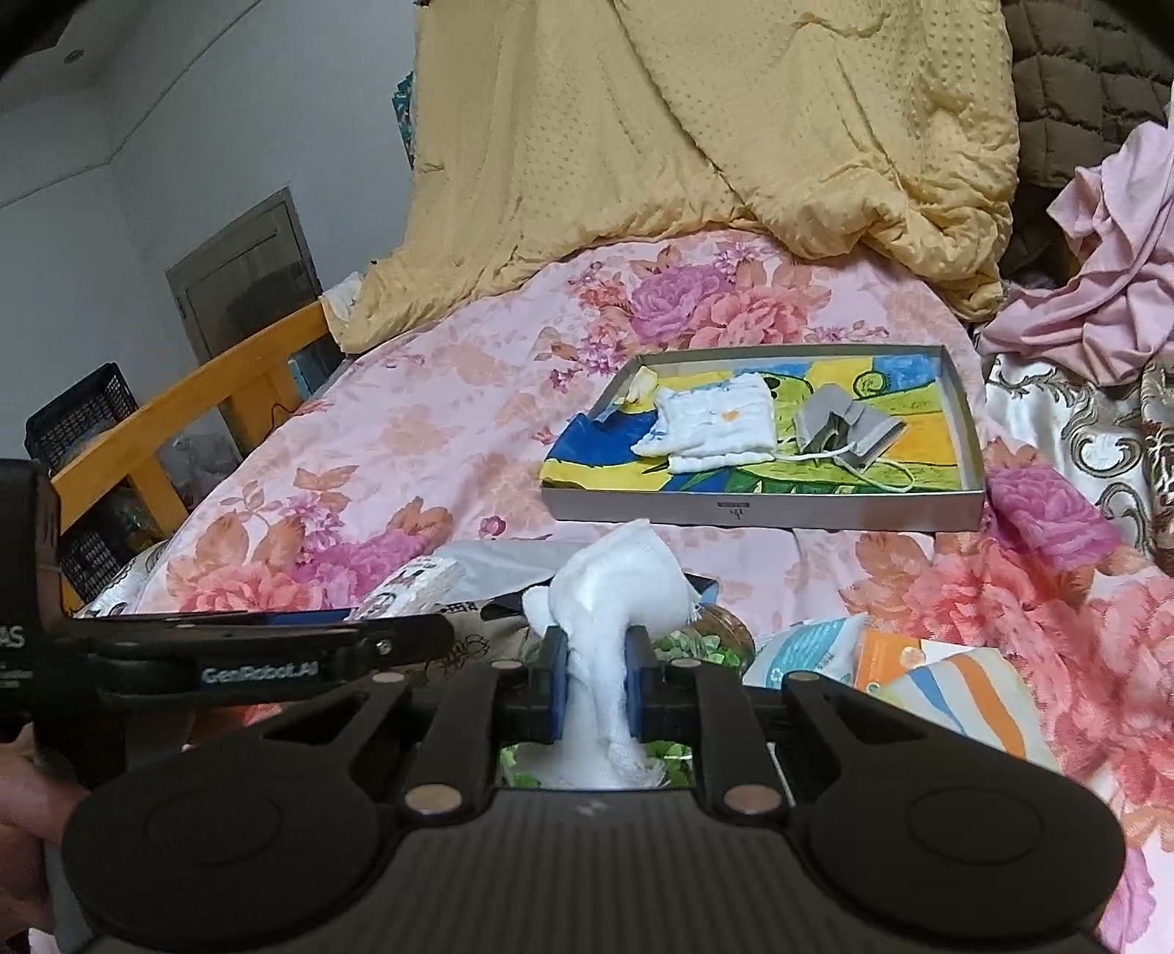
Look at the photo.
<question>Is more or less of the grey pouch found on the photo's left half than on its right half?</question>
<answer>less</answer>
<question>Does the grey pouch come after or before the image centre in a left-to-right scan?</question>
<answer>after</answer>
